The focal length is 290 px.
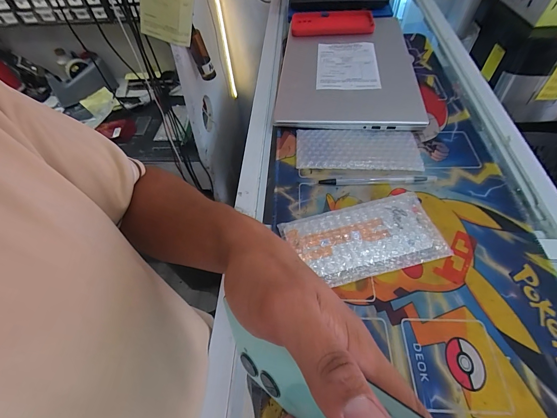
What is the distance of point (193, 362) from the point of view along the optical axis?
245mm

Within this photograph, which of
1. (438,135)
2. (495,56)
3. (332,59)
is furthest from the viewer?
(495,56)

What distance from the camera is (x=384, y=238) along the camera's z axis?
326 mm

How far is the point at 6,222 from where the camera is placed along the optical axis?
0.145 metres

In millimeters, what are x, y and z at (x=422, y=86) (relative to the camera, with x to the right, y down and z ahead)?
(247, -209, 497)

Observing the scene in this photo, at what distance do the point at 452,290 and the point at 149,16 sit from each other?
690 millimetres

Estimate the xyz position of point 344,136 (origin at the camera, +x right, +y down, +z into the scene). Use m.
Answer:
(0.095, -0.105, 0.422)

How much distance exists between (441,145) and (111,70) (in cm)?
109.9

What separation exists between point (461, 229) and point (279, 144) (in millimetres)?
261

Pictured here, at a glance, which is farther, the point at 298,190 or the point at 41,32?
the point at 41,32

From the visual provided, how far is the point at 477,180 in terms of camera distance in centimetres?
36.9

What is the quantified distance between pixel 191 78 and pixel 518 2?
0.804 m

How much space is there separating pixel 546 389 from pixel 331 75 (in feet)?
1.552

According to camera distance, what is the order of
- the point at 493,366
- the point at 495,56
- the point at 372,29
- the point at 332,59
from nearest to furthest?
the point at 493,366
the point at 332,59
the point at 372,29
the point at 495,56

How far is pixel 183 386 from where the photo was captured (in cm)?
22.3

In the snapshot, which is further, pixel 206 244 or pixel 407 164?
pixel 407 164

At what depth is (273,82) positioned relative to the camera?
0.538 m

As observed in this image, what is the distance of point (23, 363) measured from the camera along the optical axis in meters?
0.125

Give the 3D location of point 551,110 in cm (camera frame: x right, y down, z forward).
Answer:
(73.1, -26.4, 77.7)

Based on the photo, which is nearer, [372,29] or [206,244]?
[206,244]

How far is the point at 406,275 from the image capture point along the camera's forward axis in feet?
1.002

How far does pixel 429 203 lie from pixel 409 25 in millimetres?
795

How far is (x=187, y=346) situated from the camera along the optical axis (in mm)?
242
